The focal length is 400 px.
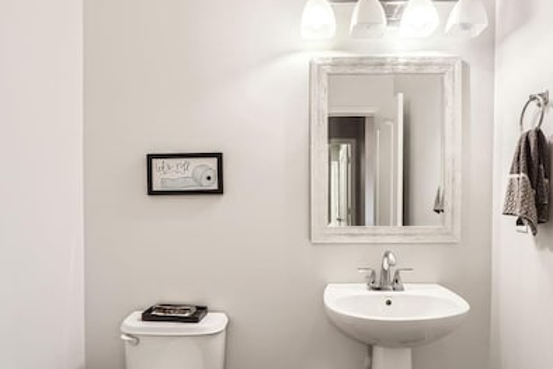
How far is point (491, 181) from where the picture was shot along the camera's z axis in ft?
5.64

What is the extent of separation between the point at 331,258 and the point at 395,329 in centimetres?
51

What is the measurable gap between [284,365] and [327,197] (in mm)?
783

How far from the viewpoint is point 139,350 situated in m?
1.59

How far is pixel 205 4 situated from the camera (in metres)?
1.83

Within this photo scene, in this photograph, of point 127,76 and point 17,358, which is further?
point 127,76

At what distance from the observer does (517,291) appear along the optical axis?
1.49 m

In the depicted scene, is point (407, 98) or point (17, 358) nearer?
point (17, 358)

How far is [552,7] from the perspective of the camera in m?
1.33

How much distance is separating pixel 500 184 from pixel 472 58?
570 mm

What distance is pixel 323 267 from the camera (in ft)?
5.73

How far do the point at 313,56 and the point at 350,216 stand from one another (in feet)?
2.36

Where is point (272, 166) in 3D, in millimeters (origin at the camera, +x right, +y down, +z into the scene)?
(-10, -76, 1779)

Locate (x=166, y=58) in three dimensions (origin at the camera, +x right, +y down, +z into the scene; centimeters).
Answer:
(-48, -55, 183)

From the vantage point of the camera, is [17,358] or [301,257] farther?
[301,257]

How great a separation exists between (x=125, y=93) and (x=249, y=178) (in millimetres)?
664

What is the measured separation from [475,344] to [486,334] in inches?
2.6

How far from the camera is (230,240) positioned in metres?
1.78

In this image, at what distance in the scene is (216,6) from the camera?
1.82 metres

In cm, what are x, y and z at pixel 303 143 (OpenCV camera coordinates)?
(13, -18, 177)

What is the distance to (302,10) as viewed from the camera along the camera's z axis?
181 cm
